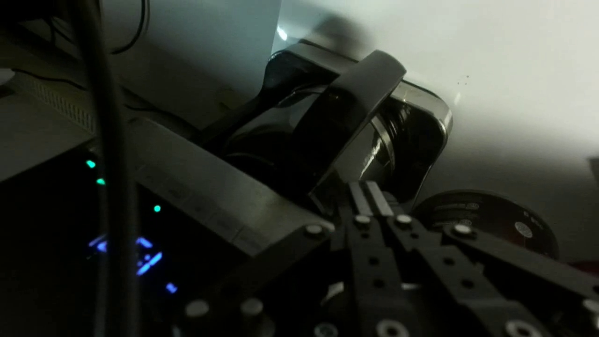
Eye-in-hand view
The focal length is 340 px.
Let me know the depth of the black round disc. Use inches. 13.4
